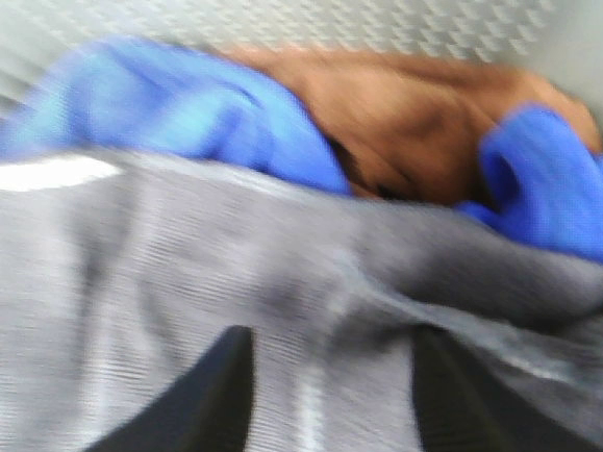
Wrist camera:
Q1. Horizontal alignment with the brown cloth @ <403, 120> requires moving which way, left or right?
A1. right

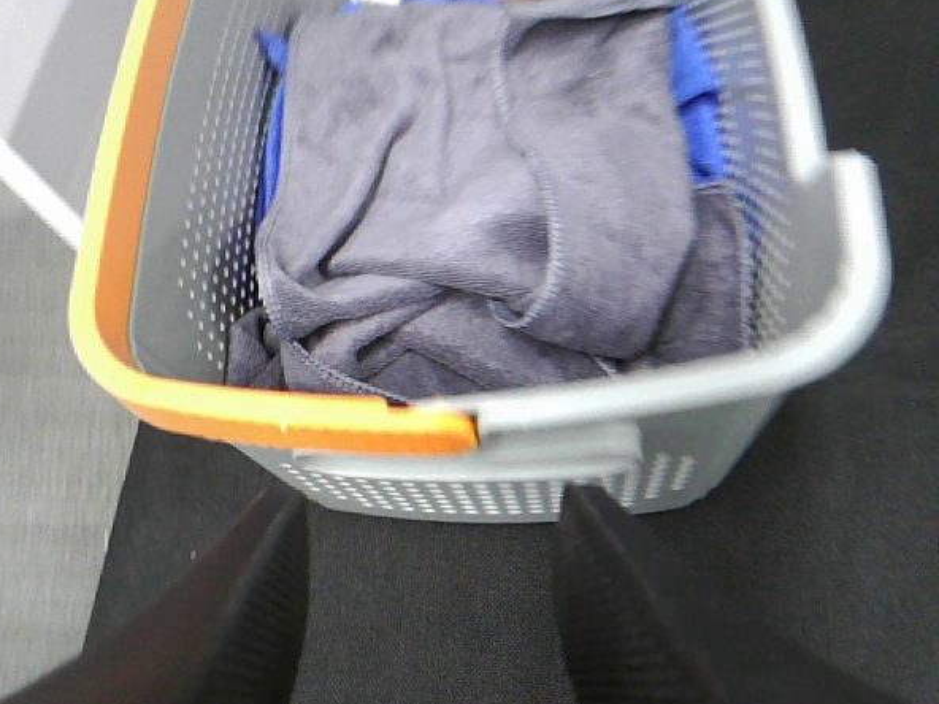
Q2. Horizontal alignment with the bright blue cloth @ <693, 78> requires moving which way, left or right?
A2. right

